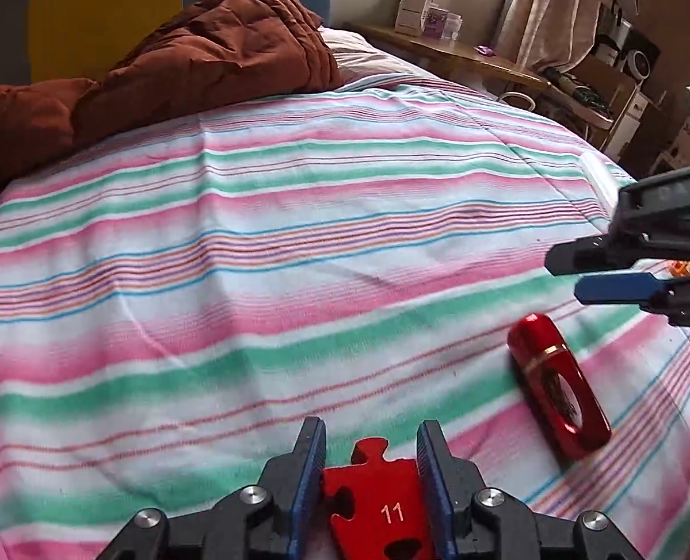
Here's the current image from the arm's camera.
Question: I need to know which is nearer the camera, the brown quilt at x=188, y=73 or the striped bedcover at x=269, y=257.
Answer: the striped bedcover

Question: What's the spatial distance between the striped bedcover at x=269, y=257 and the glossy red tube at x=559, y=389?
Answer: 156 millimetres

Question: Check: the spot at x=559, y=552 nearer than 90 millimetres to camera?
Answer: yes

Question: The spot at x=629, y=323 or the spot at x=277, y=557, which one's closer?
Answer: the spot at x=277, y=557

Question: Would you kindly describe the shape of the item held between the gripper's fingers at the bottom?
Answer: It is shaped like a jigsaw puzzle piece, with a rounded knob on top and notches in its edges.

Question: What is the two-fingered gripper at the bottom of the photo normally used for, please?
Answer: Grasping and holding objects

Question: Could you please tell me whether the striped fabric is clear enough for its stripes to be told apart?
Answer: Yes, the stripes on the fabric are clear enough to tell apart.

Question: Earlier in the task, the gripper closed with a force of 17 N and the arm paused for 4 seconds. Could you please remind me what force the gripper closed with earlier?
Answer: 17 N

